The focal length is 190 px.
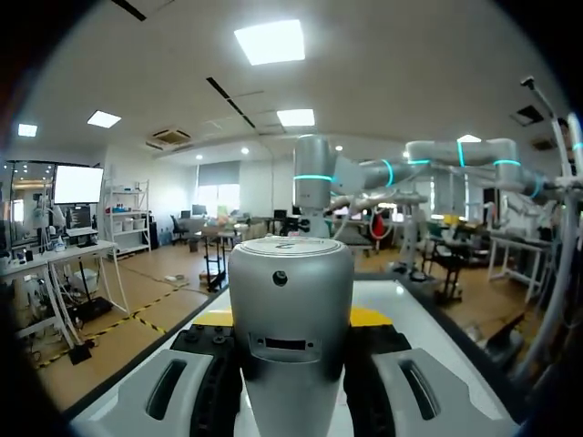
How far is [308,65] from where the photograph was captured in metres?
1.595

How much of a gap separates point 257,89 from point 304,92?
0.648 m

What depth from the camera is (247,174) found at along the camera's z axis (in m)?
5.073

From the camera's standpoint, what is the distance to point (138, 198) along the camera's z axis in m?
3.649

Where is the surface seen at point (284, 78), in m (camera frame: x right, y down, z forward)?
(-0.138, -1.804, 1.874)

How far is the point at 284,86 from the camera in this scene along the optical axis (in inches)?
81.20

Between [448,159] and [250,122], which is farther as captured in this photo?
[250,122]

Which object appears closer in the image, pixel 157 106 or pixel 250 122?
pixel 157 106

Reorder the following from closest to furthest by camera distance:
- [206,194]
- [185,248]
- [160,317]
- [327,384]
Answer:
[327,384]
[160,317]
[185,248]
[206,194]

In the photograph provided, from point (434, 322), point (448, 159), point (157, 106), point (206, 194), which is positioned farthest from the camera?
point (206, 194)

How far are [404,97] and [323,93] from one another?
1.173 m

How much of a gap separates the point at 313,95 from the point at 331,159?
2.455 meters

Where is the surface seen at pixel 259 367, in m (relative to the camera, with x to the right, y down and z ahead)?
(-0.016, 0.061, 0.066)

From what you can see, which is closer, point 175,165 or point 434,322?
point 434,322

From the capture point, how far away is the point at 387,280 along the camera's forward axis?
0.663 meters

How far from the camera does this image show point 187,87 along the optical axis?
173.8 cm

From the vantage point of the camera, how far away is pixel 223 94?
2.079m

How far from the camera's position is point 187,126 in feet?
9.470

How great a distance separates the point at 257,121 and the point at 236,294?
3708 millimetres

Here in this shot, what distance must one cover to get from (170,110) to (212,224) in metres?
2.066

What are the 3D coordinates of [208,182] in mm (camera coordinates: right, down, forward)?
(-2505, -1220, 5026)

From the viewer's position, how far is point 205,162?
501.2 centimetres

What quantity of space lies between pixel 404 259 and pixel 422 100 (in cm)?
225.3
